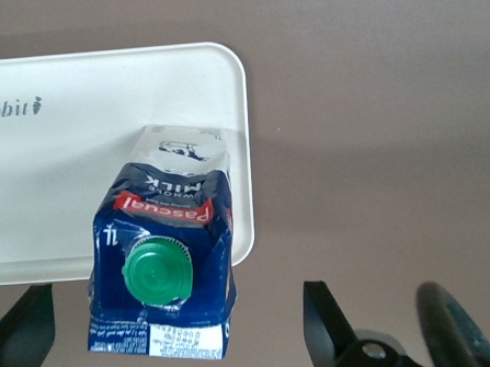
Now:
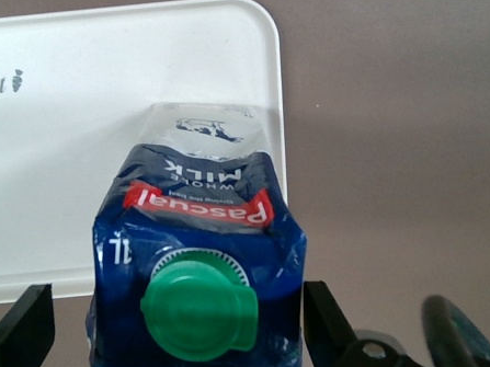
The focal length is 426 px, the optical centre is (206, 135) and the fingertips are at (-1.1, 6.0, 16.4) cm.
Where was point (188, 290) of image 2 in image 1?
[151, 261]
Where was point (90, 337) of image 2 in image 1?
[90, 295]
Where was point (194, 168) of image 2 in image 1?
[167, 181]
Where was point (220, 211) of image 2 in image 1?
[179, 213]
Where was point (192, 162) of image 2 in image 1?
[166, 177]
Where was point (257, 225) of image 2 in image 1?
[202, 222]
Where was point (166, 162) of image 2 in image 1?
[146, 177]
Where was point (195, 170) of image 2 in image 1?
[168, 183]
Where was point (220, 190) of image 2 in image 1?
[183, 198]
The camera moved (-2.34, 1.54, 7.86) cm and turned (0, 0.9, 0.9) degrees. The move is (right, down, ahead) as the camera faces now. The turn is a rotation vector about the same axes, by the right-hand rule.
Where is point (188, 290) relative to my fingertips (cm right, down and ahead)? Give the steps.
In image 1: (151, 261)
Lens distortion: small
Without the rotation = (151, 261) rotated by (0, -0.9, -0.9) degrees = (146, 262)
Shift in x = 146 - 188 = -42 px
Pixels from centre = 146 - 206 = -60 px
Depth = (focal length * move right - pixels from centre * move ahead) / shift = (426 * (-2.34) - (-60) * 7.86) / (-42) = (-996.84 - (-471.6)) / (-42) = -525.24 / (-42) = 12.5 cm
Right of the camera = (x - centre x) * depth / focal length = (188 - 206) * 12.5 / 426 = -0.5 cm
Down from the camera = (y - centre y) * depth / focal length = (290 - 135) * 12.5 / 426 = 4.5 cm
Offset = (right, down, depth) - fingertips = (-0.5, 4.5, 12.5) - (-1.1, 6.0, 16.4) = (0.6, -1.5, -3.9) cm
Would the fingertips close on that exact spot? no
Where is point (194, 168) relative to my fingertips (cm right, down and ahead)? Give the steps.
In image 1: (167, 181)
Lens distortion: small
Without the rotation = (167, 181) rotated by (0, -0.9, -0.9) degrees = (161, 182)
Shift in x = 161 - 194 = -33 px
Pixels from centre = 161 - 206 = -45 px
Depth = (focal length * move right - pixels from centre * move ahead) / shift = (426 * (-2.34) - (-45) * 7.86) / (-33) = (-996.84 - (-353.7)) / (-33) = -643.14 / (-33) = 19.5 cm
Right of the camera = (x - centre x) * depth / focal length = (194 - 206) * 19.5 / 426 = -0.5 cm
Down from the camera = (y - centre y) * depth / focal length = (168 - 135) * 19.5 / 426 = 1.5 cm
Offset = (right, down, depth) - fingertips = (-0.5, 1.5, 19.5) - (-1.1, 6.0, 16.4) = (0.6, -4.5, 3.1) cm
Would the fingertips close on that exact spot? no
